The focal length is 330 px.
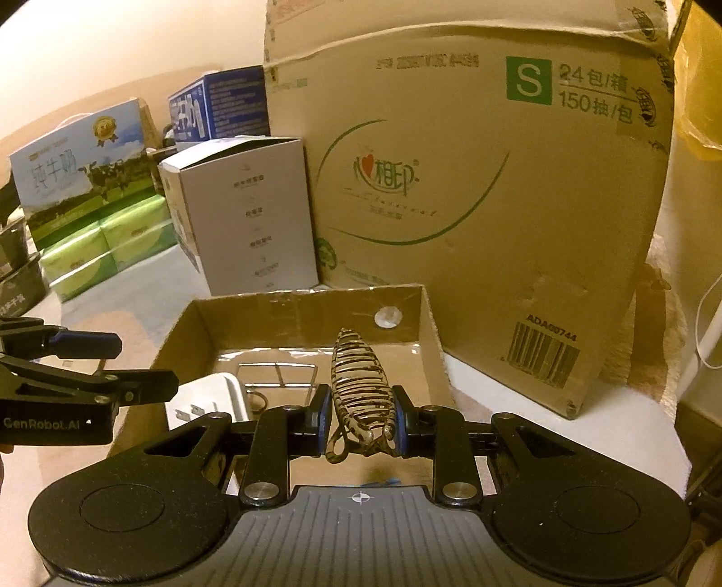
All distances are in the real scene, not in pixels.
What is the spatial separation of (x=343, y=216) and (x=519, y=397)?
235 mm

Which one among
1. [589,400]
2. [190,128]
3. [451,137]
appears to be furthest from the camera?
[190,128]

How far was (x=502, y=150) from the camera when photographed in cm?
17.8

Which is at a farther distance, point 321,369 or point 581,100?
point 321,369

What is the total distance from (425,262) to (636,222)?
171mm

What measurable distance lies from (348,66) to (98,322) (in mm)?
450

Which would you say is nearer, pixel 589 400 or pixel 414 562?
pixel 414 562

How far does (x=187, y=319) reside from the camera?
0.270m

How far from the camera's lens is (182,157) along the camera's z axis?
297 mm

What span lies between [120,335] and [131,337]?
0.024m

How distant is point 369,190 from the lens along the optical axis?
28.2 cm

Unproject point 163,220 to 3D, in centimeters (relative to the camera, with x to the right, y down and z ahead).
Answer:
(-35.0, -16.4, 51.6)

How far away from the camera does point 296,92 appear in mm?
288

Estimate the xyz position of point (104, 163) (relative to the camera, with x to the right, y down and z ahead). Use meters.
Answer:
(-0.453, -0.265, 0.431)

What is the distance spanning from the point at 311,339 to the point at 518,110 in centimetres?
25.2

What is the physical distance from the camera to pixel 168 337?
0.794 ft

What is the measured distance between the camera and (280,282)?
1.235ft

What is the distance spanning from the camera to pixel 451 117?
191 mm

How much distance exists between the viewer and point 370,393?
12.6cm

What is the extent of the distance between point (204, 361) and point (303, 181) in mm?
208

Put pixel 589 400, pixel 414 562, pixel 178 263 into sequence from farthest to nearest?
1. pixel 178 263
2. pixel 589 400
3. pixel 414 562

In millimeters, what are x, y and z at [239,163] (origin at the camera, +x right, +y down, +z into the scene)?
(-112, -140, 281)

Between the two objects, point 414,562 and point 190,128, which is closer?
point 414,562
